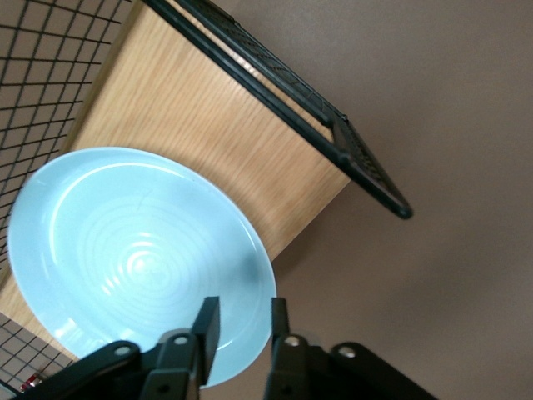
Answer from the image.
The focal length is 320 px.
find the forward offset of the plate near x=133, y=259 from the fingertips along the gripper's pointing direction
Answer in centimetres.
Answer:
5.5 centimetres.
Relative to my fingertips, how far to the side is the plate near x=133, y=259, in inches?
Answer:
Left: 3.1 inches.
